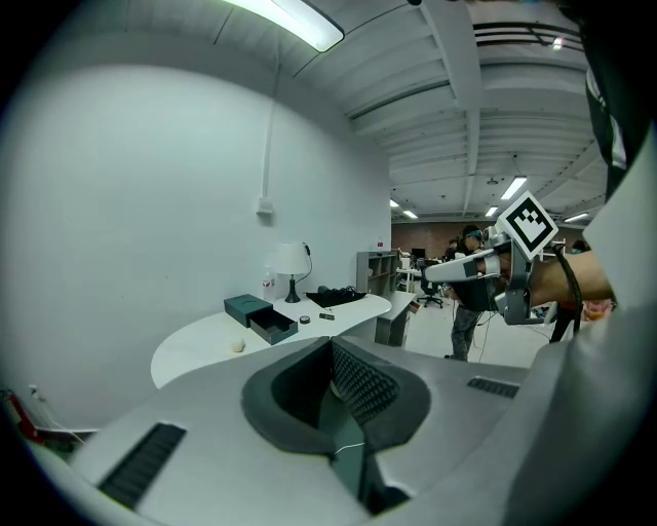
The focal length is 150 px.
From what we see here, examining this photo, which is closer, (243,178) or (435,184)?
(243,178)

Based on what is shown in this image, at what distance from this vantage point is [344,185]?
1.38 m

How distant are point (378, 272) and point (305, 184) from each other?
123.9 centimetres

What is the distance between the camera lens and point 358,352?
8.6cm

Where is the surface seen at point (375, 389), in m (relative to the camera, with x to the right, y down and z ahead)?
(0.024, 0.065, 0.065)

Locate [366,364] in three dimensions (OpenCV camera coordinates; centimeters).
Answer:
(2.1, 5.4, 7.4)

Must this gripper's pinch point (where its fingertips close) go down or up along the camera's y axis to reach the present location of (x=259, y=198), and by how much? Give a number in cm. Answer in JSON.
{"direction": "up", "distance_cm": 42.1}

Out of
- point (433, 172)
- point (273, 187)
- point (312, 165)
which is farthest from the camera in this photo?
point (433, 172)

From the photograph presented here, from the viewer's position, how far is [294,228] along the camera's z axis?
102.4 centimetres

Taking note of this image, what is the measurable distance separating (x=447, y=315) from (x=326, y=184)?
3301 millimetres

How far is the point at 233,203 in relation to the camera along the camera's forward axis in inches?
28.54

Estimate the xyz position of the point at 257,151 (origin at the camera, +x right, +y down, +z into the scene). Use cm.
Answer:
(-43.3, -68.2, 76.8)

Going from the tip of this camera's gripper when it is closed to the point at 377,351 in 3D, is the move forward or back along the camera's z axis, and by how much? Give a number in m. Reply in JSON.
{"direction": "back", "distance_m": 0.025}

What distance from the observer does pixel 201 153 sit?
55.4 cm

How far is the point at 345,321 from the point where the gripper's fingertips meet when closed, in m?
0.63

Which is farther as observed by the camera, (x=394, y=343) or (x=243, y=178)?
(x=394, y=343)

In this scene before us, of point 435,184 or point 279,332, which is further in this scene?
point 435,184

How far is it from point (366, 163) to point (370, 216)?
2.144 ft

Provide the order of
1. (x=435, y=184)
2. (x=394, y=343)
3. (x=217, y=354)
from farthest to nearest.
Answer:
(x=435, y=184) > (x=394, y=343) > (x=217, y=354)

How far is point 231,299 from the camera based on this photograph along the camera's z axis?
73.0cm

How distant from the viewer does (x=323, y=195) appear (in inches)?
47.16

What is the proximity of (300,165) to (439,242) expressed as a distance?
5.41 m

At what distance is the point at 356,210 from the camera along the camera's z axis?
1547 millimetres

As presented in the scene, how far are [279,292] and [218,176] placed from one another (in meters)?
0.77

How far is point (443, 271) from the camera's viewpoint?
18.4cm

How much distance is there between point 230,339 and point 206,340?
0.10m

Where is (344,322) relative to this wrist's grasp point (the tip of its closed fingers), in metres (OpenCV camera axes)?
(0.065, 0.218, 0.580)
